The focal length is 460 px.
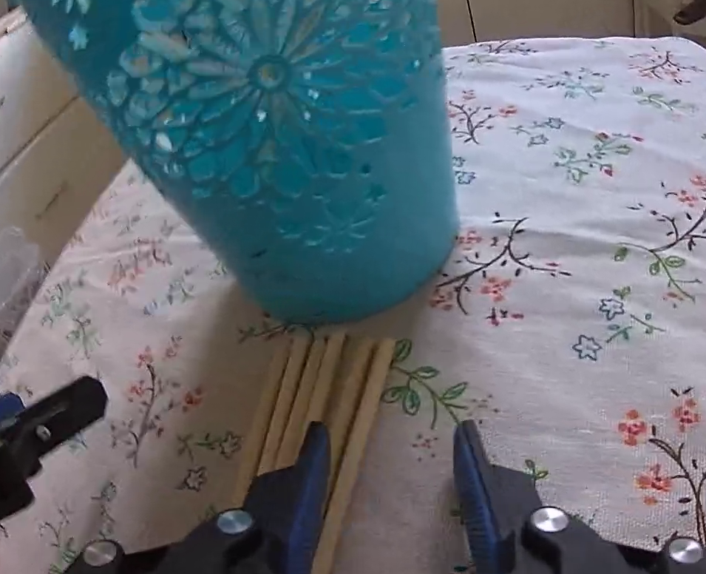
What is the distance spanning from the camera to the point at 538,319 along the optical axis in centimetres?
12.7

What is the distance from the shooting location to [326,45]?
8.5cm

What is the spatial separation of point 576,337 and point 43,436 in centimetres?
16.5

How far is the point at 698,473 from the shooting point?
80 mm

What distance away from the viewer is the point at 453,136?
0.203 metres

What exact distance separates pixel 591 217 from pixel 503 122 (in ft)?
0.256

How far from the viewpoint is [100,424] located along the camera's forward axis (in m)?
0.155

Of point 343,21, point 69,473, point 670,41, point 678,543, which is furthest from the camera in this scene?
point 670,41

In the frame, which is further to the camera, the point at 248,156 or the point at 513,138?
the point at 513,138

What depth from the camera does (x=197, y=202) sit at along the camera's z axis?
11.3cm

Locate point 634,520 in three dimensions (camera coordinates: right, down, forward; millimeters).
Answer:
(65, 53, 80)

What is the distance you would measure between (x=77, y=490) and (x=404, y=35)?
182 millimetres

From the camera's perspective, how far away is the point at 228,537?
7.0cm

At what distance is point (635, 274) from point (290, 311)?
0.373ft

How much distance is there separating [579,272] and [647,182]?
5.9 cm

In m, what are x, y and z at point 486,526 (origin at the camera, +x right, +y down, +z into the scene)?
(0.024, 0.043, 0.072)

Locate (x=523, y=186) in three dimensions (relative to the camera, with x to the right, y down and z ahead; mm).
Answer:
(66, -41, 167)

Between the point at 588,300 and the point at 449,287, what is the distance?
1.78 inches

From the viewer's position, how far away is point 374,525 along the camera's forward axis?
0.103m

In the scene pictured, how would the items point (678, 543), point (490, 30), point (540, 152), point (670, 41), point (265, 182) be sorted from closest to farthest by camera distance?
1. point (678, 543)
2. point (265, 182)
3. point (540, 152)
4. point (670, 41)
5. point (490, 30)

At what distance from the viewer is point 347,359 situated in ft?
0.456

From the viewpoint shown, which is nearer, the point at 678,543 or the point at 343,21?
the point at 678,543

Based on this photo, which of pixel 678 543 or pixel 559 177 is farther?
pixel 559 177
